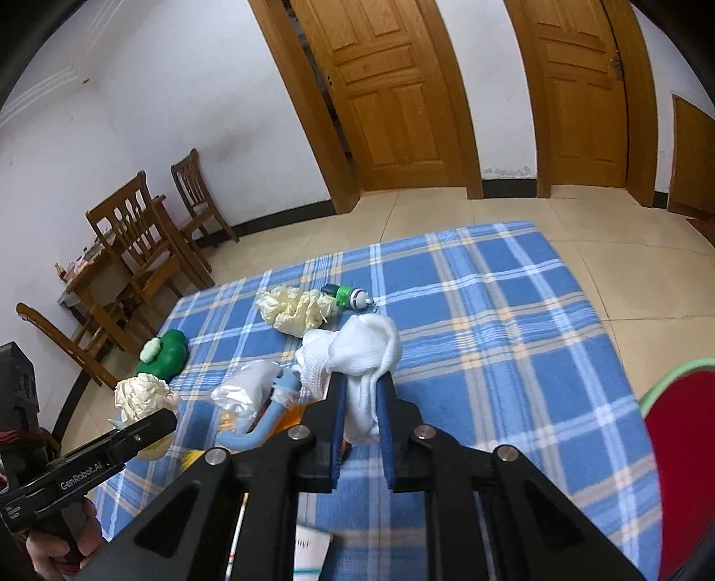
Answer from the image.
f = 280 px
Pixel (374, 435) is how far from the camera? Close to 0.114 meters.
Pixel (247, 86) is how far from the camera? Close to 1.197 meters.
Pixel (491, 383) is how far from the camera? Close to 0.163 meters.
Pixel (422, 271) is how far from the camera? Close to 0.266 meters.
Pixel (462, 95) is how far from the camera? Close to 1.024 meters.
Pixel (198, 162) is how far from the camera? Close to 1.689 meters.
